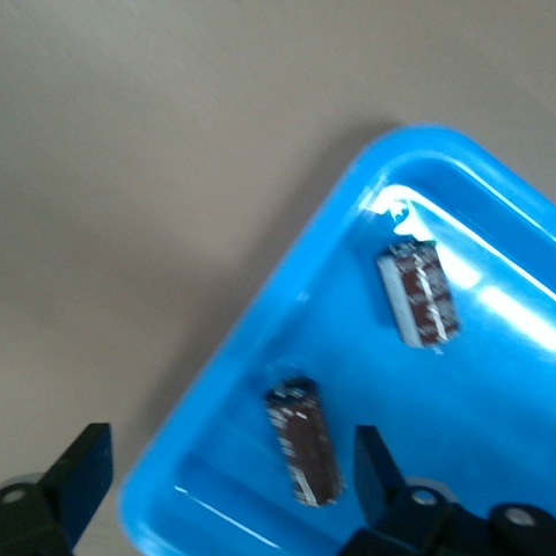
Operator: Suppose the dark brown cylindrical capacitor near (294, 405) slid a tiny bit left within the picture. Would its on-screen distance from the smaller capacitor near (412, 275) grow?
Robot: yes
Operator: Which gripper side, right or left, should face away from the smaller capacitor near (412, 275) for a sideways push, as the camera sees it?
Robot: left
